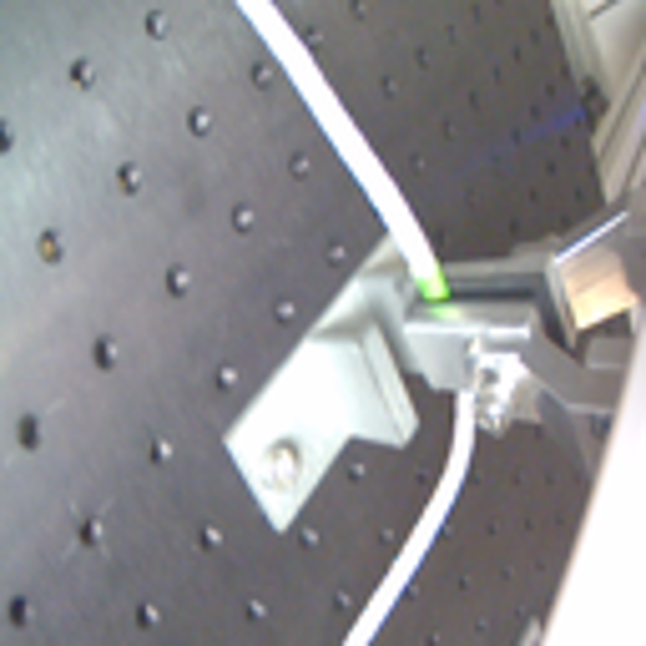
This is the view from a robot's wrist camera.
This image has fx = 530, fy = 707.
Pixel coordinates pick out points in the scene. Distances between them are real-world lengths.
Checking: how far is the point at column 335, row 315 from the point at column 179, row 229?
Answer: ~5.2 cm
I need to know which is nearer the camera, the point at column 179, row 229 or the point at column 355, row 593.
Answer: That would be the point at column 179, row 229.
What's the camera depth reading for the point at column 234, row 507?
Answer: About 14.5 cm.
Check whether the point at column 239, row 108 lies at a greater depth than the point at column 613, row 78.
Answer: No
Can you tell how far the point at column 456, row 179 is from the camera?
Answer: Its depth is about 20.6 cm.
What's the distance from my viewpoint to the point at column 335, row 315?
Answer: The point at column 335, row 315 sits about 16.2 cm away.
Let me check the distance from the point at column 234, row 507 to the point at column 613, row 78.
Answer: ~72.4 cm
